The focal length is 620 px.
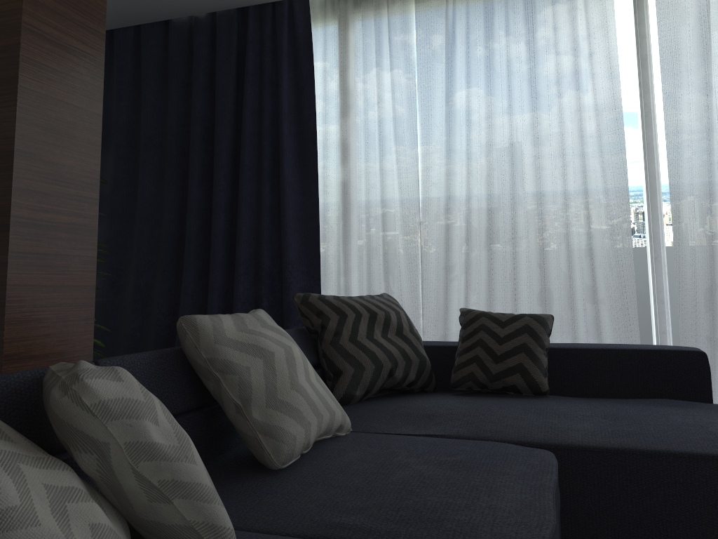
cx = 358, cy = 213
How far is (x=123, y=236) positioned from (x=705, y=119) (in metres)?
3.49

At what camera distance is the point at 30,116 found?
7.86ft

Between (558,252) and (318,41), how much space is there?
1938 mm

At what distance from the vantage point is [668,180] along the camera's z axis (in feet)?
10.9

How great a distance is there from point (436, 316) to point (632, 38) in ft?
6.13

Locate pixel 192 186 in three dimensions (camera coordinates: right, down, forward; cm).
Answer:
(-105, -18, 391)

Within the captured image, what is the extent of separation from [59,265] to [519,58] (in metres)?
2.59

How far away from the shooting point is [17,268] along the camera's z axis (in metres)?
2.31

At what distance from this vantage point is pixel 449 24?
3.58 metres

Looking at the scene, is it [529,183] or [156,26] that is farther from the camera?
[156,26]

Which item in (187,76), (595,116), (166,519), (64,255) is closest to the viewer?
(166,519)

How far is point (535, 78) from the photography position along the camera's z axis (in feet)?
11.1

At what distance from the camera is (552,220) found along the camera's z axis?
11.0ft

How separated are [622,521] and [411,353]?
3.43 feet

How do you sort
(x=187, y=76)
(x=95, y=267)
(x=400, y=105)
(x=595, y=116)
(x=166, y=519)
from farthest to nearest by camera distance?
(x=187, y=76) → (x=400, y=105) → (x=595, y=116) → (x=95, y=267) → (x=166, y=519)

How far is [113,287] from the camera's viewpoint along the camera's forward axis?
407cm

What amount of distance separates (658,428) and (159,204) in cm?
317

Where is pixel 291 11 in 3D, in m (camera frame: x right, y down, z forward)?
(-0.43, -1.28, 3.93)

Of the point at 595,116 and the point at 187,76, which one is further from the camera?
the point at 187,76

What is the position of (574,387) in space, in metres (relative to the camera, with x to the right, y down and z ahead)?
(0.90, 0.72, 2.59)

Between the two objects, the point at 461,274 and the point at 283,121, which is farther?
the point at 283,121

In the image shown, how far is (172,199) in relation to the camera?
398 centimetres

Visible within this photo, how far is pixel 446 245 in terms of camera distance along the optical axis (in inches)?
135
